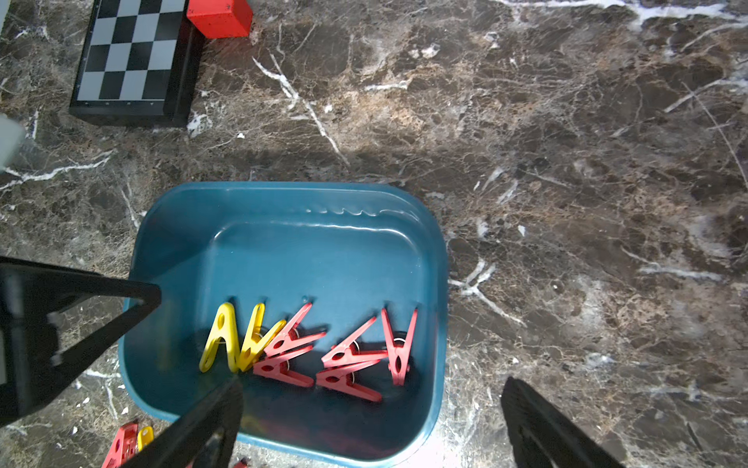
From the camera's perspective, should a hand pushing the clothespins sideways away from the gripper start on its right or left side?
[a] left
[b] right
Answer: b
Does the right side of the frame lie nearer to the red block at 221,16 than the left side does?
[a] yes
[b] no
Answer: b
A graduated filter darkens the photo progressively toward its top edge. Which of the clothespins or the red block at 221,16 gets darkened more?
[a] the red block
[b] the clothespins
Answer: a
